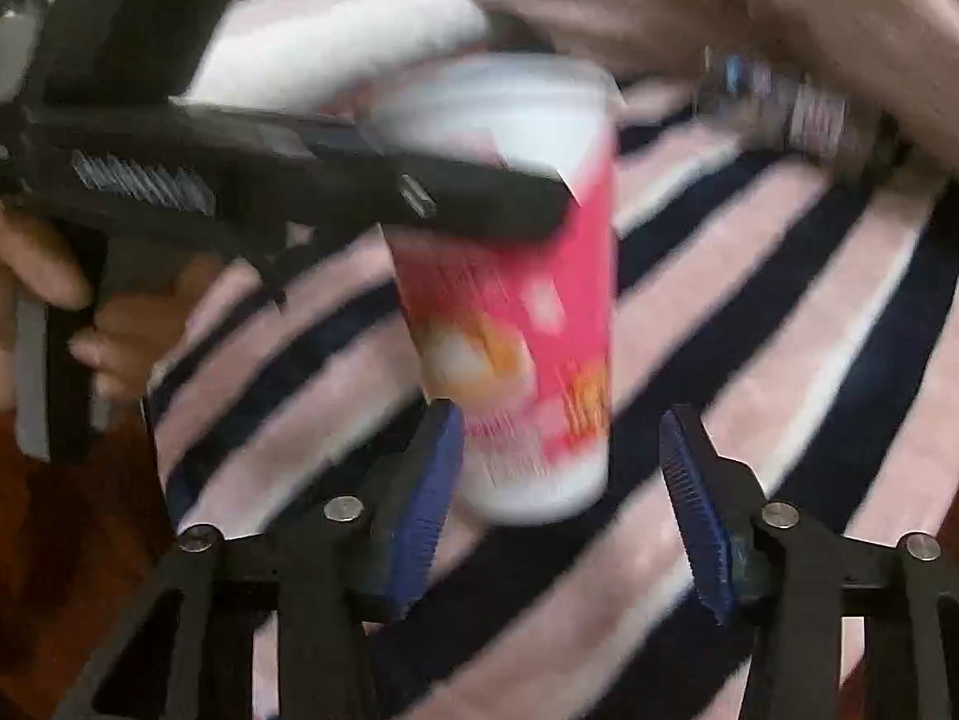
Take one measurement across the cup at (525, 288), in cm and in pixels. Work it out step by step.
True size ≈ 5.8 cm
Opposite edges: (398, 286), (612, 291)
Apparent size = √((612 − 398)² + (291 − 286)²) = 214 px
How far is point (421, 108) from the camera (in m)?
0.117
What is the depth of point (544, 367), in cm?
13.2
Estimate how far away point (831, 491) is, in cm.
15.1
